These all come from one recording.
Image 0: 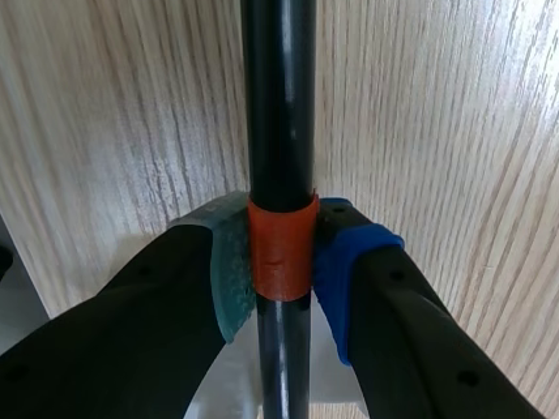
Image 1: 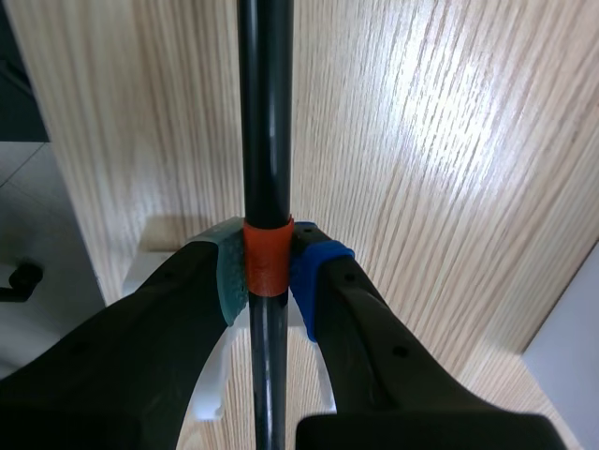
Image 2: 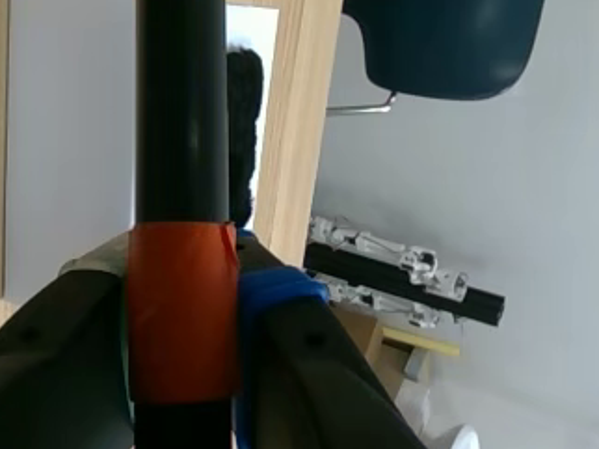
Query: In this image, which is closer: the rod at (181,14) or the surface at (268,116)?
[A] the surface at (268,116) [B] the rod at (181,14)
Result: [B] the rod at (181,14)
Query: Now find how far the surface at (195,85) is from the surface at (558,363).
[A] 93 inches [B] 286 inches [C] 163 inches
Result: [A] 93 inches
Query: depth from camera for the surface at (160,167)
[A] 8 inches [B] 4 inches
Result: [B] 4 inches
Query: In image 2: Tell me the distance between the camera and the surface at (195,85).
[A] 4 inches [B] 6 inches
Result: [A] 4 inches
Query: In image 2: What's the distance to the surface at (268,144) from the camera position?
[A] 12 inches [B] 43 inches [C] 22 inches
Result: [C] 22 inches
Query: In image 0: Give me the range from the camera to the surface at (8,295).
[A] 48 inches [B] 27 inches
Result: [A] 48 inches
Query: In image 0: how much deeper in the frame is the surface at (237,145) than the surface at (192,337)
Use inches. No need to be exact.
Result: 1 inch.
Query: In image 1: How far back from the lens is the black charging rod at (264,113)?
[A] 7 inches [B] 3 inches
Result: [B] 3 inches
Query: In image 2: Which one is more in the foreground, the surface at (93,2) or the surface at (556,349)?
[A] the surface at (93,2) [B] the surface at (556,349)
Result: [A] the surface at (93,2)
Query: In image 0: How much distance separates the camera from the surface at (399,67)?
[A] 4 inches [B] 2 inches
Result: [A] 4 inches
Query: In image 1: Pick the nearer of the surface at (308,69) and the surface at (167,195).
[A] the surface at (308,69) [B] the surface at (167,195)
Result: [A] the surface at (308,69)
